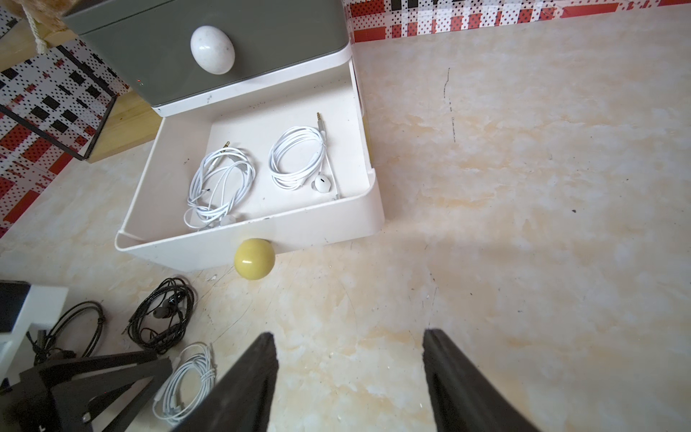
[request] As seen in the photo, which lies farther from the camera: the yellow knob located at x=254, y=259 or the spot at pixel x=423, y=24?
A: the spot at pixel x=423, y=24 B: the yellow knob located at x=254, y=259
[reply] A: the spot at pixel x=423, y=24
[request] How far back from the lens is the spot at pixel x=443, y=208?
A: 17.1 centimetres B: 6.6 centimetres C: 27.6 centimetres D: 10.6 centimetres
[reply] C: 27.6 centimetres
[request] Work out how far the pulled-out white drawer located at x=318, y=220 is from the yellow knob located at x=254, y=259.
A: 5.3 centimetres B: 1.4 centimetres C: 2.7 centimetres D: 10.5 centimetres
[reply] A: 5.3 centimetres
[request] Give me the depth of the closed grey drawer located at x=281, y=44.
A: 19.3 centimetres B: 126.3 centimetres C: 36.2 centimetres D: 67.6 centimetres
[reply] A: 19.3 centimetres
